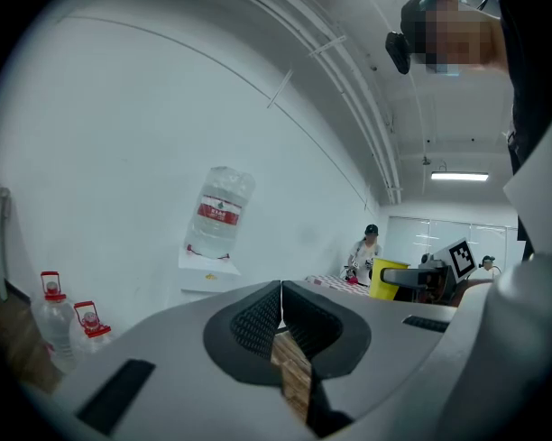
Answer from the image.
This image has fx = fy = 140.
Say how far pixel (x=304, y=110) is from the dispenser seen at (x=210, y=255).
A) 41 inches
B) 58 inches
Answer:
B
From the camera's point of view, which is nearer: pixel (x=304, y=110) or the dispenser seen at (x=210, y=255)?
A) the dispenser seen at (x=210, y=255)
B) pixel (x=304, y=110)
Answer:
A
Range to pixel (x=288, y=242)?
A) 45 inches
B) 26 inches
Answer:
A
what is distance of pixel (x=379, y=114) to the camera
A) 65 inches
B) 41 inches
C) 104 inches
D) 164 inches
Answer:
B
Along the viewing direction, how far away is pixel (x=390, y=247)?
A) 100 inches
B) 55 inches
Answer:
A
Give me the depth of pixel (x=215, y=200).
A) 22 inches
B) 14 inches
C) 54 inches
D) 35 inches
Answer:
A
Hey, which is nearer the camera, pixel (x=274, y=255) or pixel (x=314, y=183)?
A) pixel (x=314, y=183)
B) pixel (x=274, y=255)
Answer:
B
